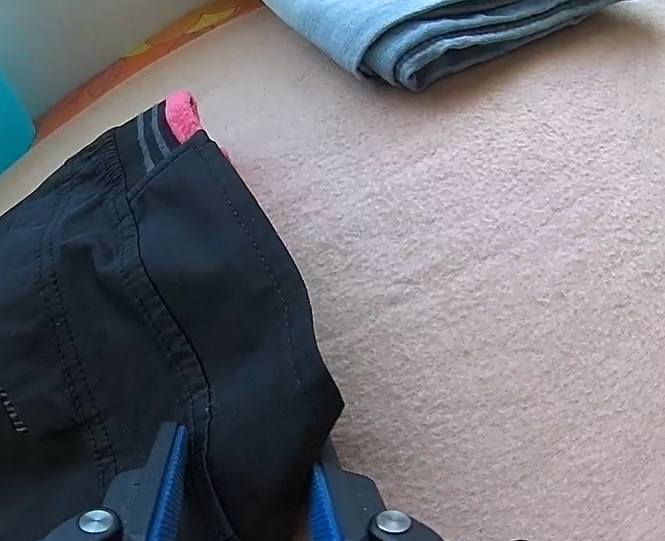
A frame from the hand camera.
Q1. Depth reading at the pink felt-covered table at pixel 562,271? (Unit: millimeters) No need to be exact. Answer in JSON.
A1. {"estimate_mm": 140}

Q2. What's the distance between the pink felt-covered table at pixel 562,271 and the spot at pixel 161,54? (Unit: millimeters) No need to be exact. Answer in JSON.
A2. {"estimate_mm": 336}

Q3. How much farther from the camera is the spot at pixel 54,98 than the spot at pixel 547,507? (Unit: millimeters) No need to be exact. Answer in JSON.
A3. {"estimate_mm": 241}

